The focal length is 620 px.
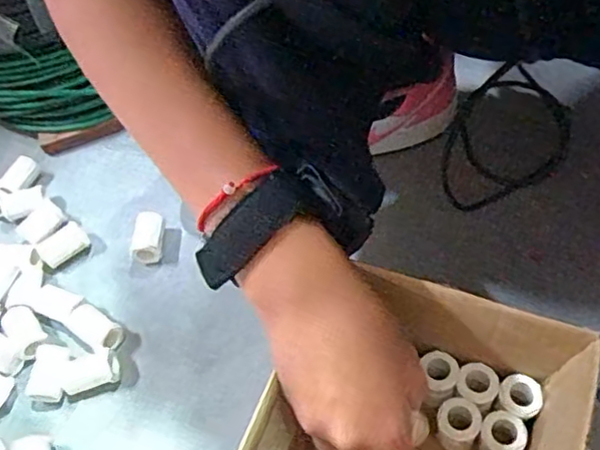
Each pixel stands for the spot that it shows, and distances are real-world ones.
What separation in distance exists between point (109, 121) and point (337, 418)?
42.4cm

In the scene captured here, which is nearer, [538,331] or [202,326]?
[538,331]

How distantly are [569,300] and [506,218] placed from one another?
82mm

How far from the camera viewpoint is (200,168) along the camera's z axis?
32.8 cm

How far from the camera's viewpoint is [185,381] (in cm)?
45.9

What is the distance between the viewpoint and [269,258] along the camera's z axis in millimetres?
297

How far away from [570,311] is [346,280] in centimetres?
24.5

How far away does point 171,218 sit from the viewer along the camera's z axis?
1.810 ft

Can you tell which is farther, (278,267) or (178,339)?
(178,339)

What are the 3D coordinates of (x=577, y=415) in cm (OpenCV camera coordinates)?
(14.3, 9.8, 32.0)

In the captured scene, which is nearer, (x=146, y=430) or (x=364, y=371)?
(x=364, y=371)

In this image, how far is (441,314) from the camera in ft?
1.213

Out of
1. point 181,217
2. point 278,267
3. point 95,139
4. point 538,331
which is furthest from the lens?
point 95,139

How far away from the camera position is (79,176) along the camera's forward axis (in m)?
0.600

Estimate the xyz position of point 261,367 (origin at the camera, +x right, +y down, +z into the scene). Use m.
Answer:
(-0.028, 0.105, 0.459)

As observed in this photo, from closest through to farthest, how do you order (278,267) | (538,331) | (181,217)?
(278,267), (538,331), (181,217)

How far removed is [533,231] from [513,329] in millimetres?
170

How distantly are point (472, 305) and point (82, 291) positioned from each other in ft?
1.085

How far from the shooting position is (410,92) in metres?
0.473

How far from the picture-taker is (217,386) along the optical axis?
455 mm

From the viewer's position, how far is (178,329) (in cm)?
48.8

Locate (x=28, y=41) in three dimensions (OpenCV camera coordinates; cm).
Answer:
(-23.7, -16.0, 53.5)

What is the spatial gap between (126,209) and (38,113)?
144 mm
